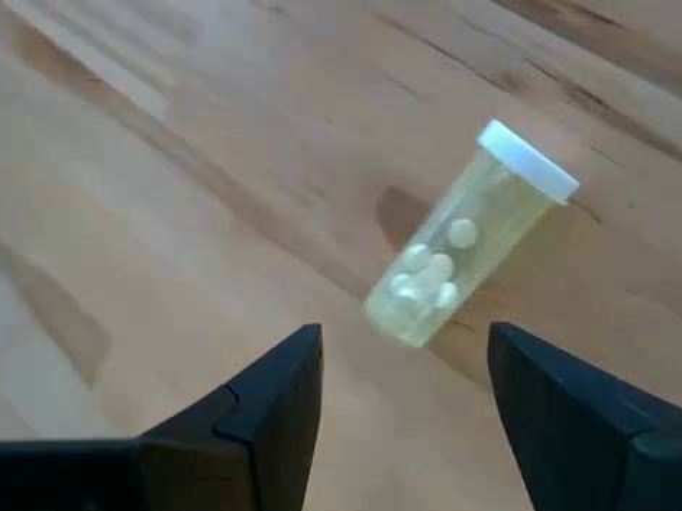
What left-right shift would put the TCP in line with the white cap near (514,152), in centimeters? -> About 2.6 cm right, I think.
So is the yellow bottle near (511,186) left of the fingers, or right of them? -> My answer: right.
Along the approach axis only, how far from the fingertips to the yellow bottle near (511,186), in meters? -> The yellow bottle near (511,186) is 0.027 m ahead.
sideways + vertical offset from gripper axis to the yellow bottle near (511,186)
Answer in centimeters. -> Shift 2.7 cm right and 3.1 cm up.
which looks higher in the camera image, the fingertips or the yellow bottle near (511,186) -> In the camera image, the yellow bottle near (511,186) appears higher than the fingertips.
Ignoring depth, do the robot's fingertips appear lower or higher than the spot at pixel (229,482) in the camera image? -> The robot's fingertips are higher in the camera image.
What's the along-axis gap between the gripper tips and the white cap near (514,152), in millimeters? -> 24 mm more.
